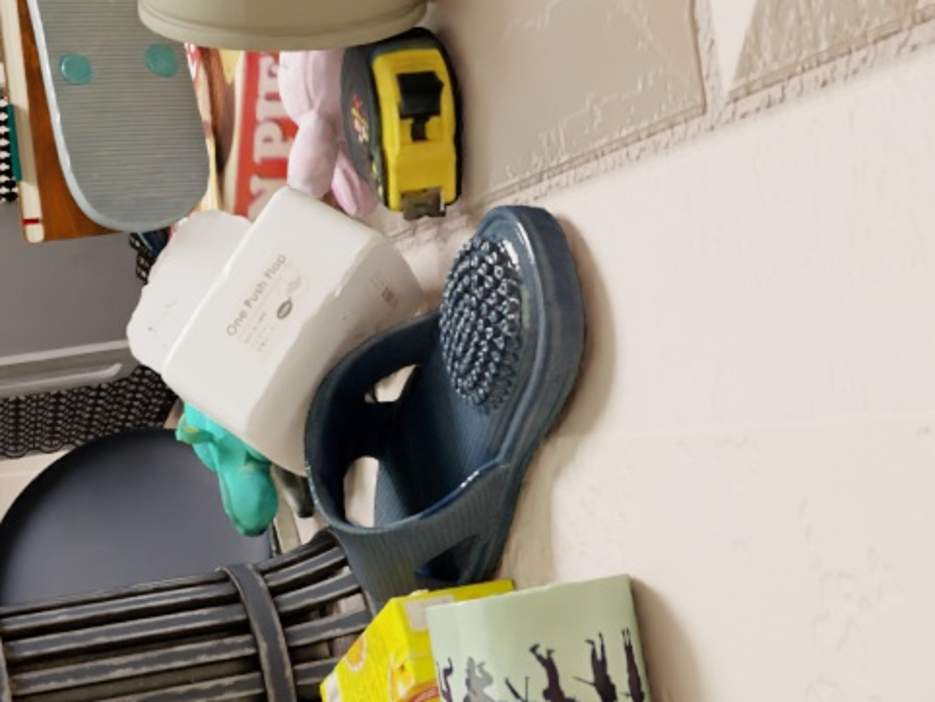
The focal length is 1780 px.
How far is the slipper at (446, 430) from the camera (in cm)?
74.9
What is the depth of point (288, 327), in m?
0.76
